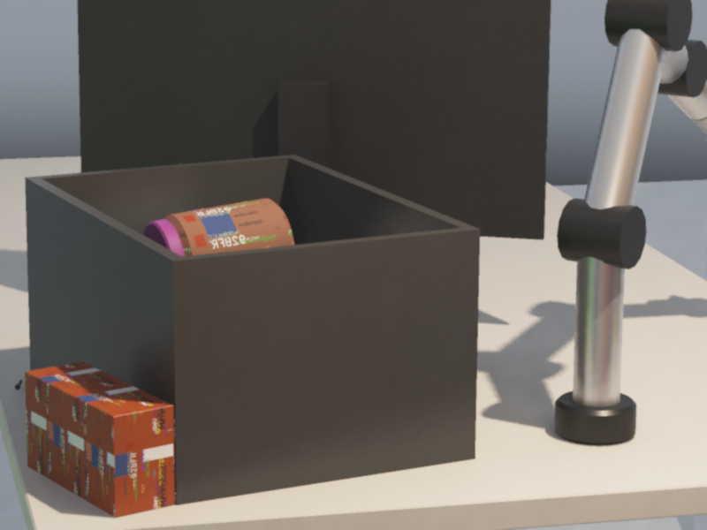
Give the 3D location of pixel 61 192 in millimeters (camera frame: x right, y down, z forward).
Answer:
(-285, -71, 2169)

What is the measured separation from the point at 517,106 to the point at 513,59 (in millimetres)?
52

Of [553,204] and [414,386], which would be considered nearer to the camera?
[414,386]

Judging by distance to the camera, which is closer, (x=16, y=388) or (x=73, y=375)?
(x=73, y=375)

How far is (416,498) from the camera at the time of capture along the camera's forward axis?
77.35 inches

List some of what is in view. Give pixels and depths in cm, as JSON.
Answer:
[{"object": "monitor", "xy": [330, 94], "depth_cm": 247.0}]

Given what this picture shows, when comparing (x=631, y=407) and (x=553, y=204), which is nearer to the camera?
(x=631, y=407)

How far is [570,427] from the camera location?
2117 millimetres

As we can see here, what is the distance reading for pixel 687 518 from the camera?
410.9cm

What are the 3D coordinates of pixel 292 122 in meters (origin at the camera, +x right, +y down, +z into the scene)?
(-0.067, -0.158, 2.463)

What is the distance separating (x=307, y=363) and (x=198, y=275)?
0.138 meters

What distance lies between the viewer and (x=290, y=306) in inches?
76.79

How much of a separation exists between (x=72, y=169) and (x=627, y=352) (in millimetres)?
1254

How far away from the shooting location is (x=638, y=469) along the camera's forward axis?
2.047 meters

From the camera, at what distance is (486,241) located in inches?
116.42

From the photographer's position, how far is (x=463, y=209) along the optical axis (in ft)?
8.104

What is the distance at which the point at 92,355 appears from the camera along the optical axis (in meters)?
2.105

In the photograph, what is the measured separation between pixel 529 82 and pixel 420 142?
141mm
